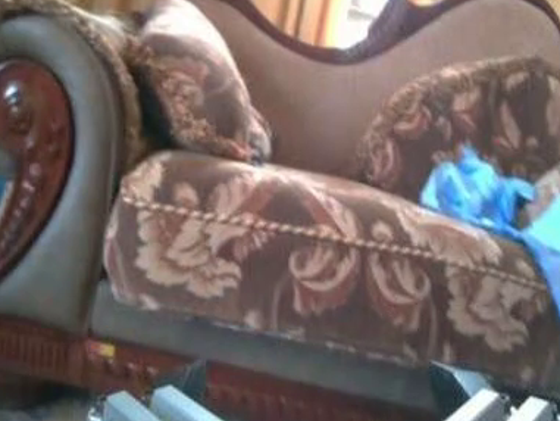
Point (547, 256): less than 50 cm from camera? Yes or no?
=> no
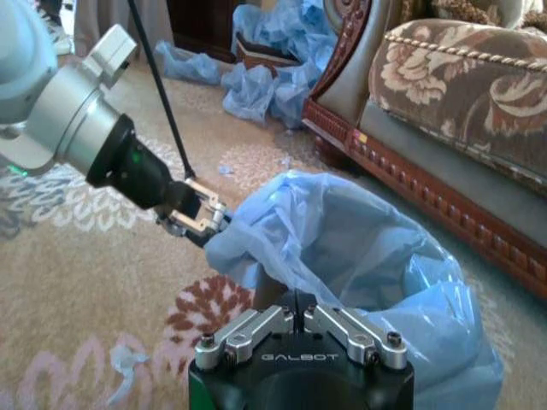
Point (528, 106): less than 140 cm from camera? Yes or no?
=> yes
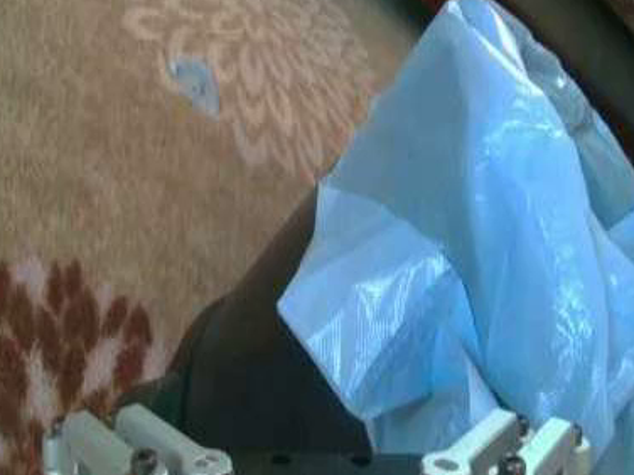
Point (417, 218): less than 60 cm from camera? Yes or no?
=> yes
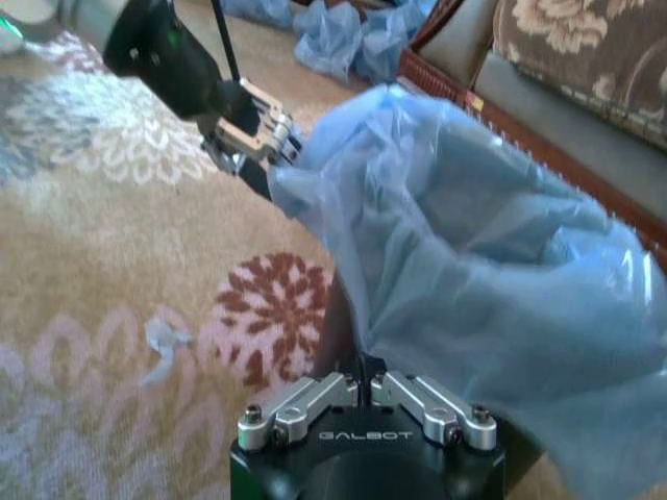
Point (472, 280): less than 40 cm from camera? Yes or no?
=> yes
